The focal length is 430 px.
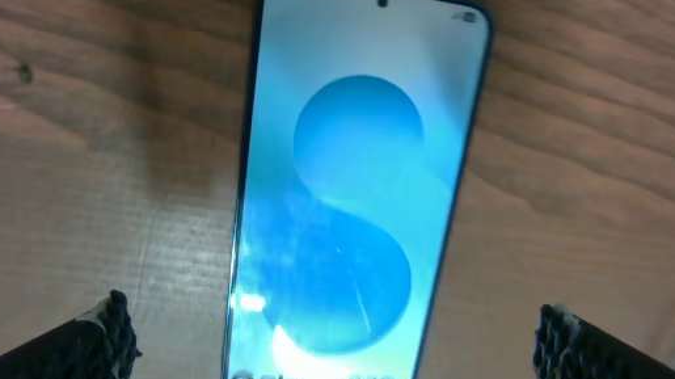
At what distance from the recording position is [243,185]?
0.141 m

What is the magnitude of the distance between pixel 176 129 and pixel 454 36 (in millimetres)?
94

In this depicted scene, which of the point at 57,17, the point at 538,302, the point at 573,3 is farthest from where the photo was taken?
the point at 538,302

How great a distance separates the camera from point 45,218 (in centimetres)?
13.8

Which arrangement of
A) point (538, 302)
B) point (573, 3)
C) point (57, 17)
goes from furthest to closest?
point (538, 302)
point (573, 3)
point (57, 17)

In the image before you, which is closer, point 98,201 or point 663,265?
point 98,201

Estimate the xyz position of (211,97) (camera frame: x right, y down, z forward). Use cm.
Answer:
(-4.0, -2.9, 13.6)

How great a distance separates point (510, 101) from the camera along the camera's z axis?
15.1 cm

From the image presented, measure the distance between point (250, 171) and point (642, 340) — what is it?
0.188m

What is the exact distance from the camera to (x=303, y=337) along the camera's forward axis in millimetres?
156

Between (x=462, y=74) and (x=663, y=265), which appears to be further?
(x=663, y=265)

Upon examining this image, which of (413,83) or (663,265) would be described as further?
(663,265)

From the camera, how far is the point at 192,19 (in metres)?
0.129

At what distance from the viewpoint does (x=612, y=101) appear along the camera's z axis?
156mm

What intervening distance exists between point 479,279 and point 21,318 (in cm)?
16.7

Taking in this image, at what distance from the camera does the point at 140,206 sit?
142mm

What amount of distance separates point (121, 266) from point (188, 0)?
9.1 centimetres

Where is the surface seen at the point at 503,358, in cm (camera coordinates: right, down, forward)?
(7.1, 7.2, 18.1)

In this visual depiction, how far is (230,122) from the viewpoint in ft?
0.455

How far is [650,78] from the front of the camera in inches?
6.15

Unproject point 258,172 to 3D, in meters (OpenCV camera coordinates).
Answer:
(-0.025, -0.006, 0.138)

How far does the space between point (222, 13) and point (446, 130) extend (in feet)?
0.264

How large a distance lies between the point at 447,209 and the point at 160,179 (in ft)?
0.324
